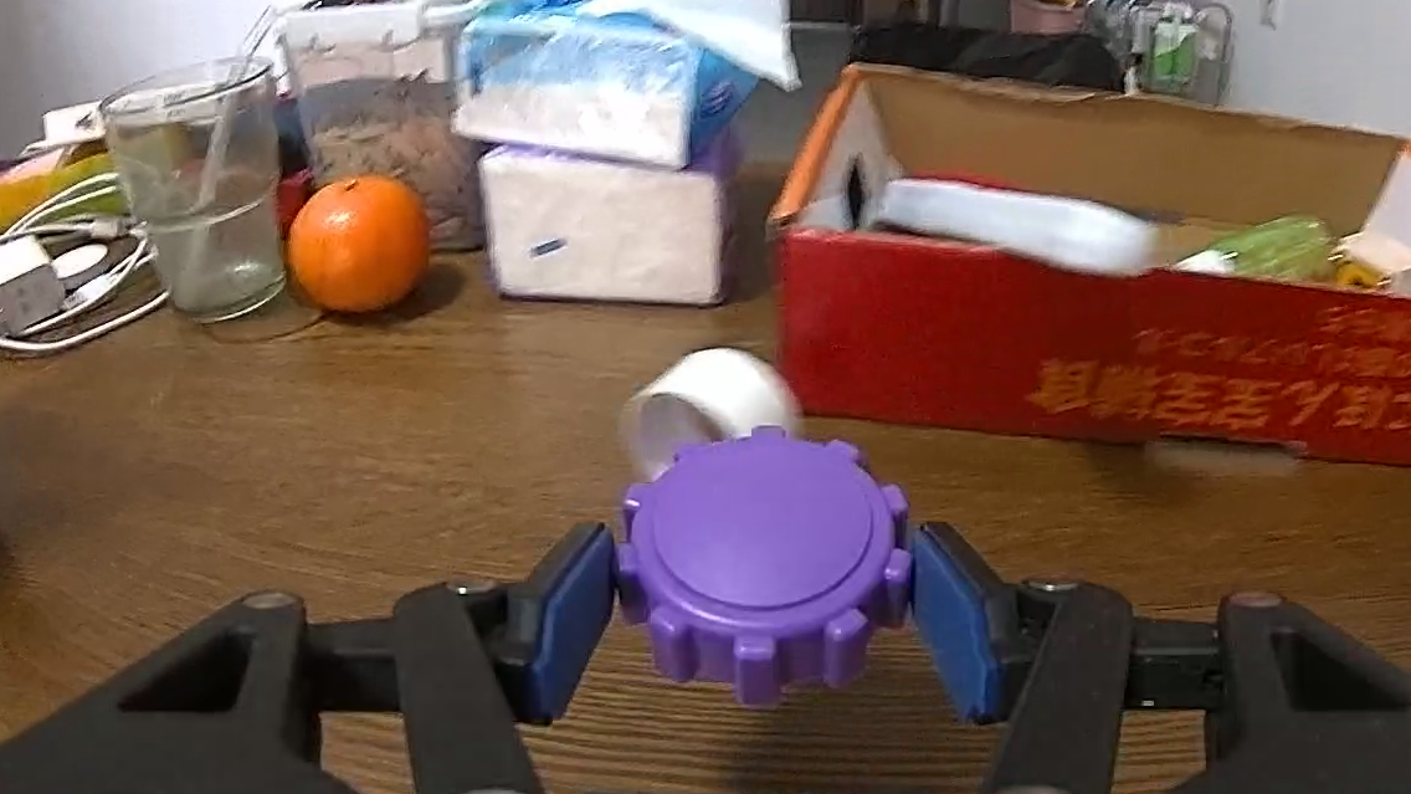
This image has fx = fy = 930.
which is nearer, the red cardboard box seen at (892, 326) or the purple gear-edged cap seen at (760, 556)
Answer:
The purple gear-edged cap.
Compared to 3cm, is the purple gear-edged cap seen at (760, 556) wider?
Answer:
Yep.
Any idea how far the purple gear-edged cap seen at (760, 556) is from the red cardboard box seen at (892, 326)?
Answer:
About 16.5cm.
